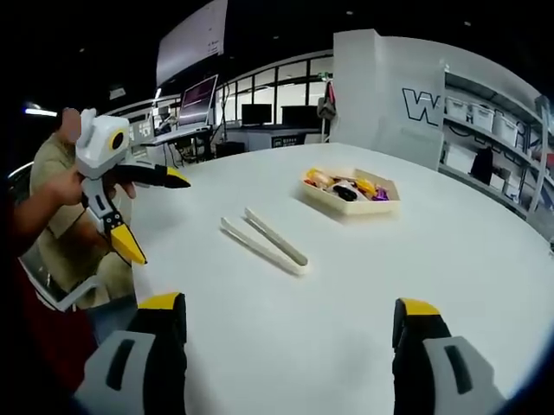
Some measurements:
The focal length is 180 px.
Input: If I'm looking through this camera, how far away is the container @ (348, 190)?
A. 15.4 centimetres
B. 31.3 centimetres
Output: B
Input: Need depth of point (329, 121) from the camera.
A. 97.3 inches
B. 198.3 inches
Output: A
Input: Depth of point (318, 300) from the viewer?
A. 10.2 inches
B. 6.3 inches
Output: B
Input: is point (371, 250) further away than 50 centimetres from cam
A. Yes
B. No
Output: B
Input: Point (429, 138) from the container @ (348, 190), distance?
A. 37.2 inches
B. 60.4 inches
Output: A
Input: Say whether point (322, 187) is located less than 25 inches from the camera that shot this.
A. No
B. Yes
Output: B
